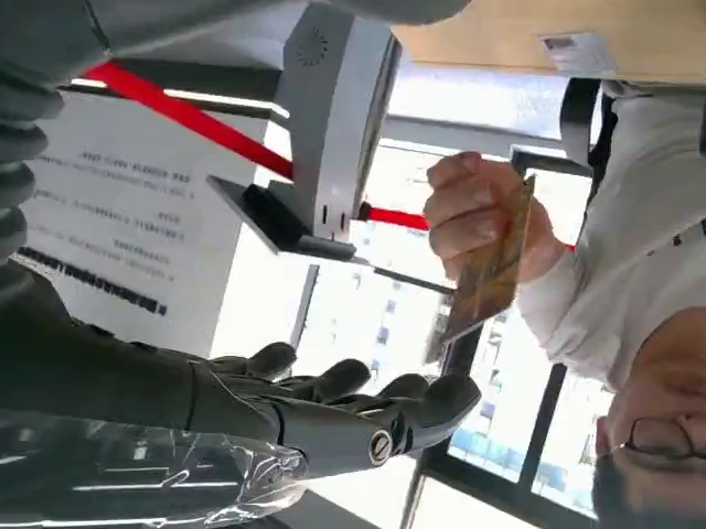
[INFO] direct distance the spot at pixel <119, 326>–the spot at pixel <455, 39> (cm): 339
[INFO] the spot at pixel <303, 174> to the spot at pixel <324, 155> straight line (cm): 7
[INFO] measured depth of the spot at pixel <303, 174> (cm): 122
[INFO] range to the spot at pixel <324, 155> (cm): 120
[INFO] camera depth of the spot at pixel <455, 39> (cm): 47
